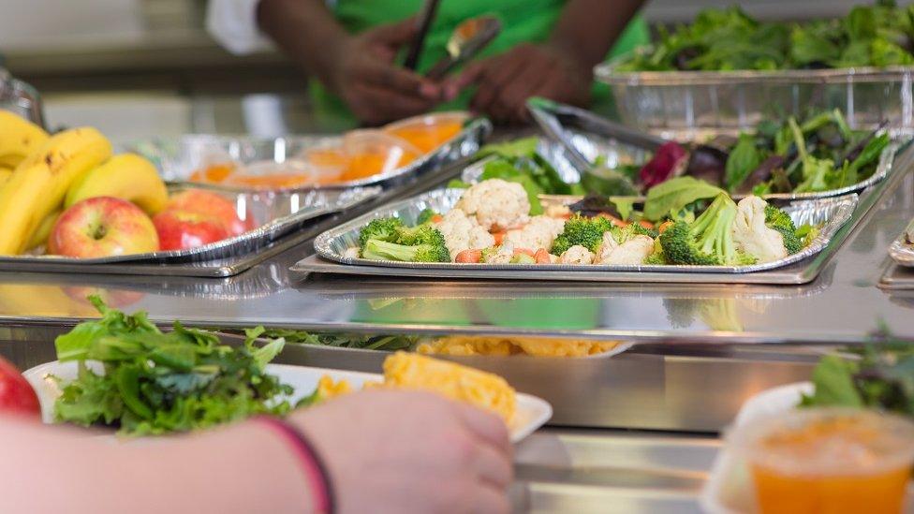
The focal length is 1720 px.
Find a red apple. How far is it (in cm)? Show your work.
Pixel: (102, 229)
Edge pixels: (51, 232), (154, 227)
Apparent span = √((154 − 51)² + (232 − 227)²) = 103 px
Real span ≈ 7.3 cm
Depth = focal length × real span / apparent span = 1720 × 7.3 / 103 = 121.9 cm
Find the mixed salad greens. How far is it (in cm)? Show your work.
Pixel: (713, 162)
Edge pixels: (450, 184), (889, 143)
Apparent span = √((889 − 450)² + (184 − 143)²) = 441 px
Real span ≈ 34.7 cm
Depth = focal length × real span / apparent span = 1720 × 34.7 / 441 = 135.3 cm
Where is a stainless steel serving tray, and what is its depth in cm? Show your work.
Pixel: (573, 273)
Edge pixels: (292, 269), (849, 217)
Apparent span = √((849 − 292)² + (269 − 217)²) = 559 px
Real span ≈ 36.2 cm
Depth = focal length × real span / apparent span = 1720 × 36.2 / 559 = 111.4 cm
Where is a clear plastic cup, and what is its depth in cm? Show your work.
Pixel: (282, 175)
Edge pixels: (224, 181), (342, 172)
Apparent span = √((342 − 224)² + (181 − 172)²) = 118 px
Real span ≈ 10.0 cm
Depth = focal length × real span / apparent span = 1720 × 10.0 / 118 = 145.8 cm
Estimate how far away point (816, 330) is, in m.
0.930
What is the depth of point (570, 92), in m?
1.819
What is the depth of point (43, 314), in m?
1.063
